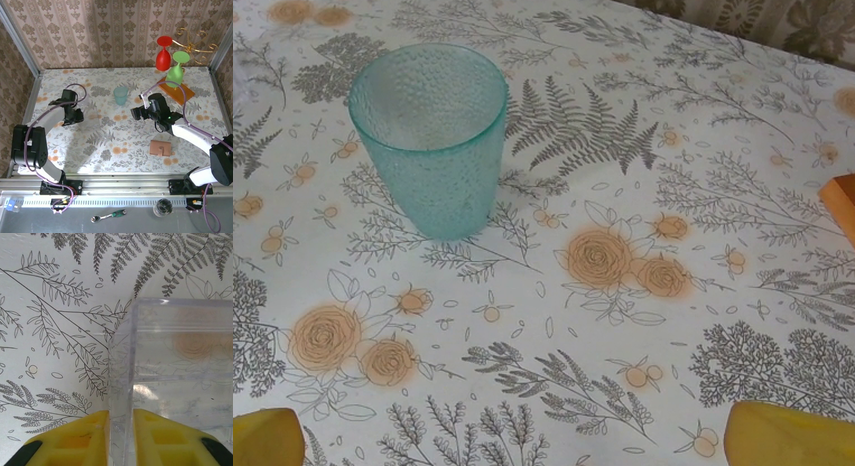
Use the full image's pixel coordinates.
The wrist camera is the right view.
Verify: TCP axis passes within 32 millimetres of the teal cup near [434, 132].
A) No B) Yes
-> A)
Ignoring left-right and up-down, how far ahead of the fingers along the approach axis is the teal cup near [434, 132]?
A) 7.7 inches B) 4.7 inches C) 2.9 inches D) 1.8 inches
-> A)
